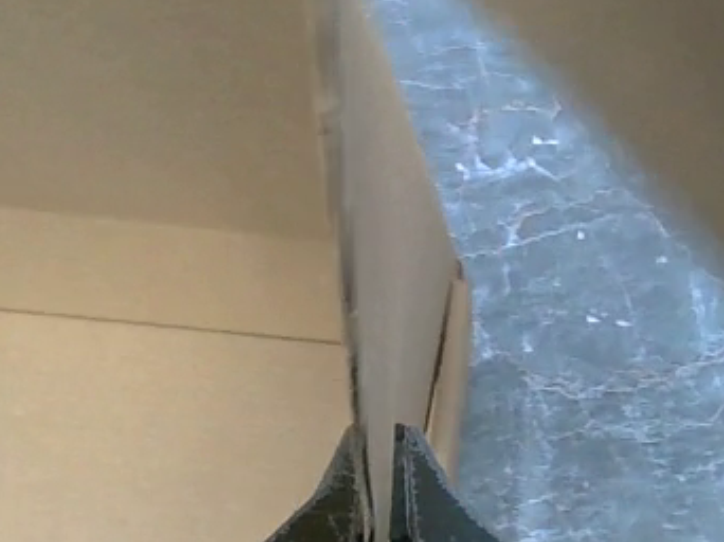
What's the z-distance of the spot at pixel (610,195) from the camera, in inches? No need to be exact.
12 inches
whether the spot at pixel (34,227) is farther from the viewer than the spot at pixel (153,312)
Write 1 for yes and 0 for no.
0
The spot at pixel (77,39) or the spot at pixel (536,136), which one's closer?
The spot at pixel (77,39)
The spot at pixel (394,9) — depth, in inches? No need to be exact.
14 inches
Tell me how far into the scene the spot at pixel (593,439) sits, measured from the camera. (Unit: inches) No need to be exact.
11 inches
I'd like to know the distance between the spot at pixel (394,9) and the spot at pixel (593,439). (Unit: inches) No need to be exact.
8 inches
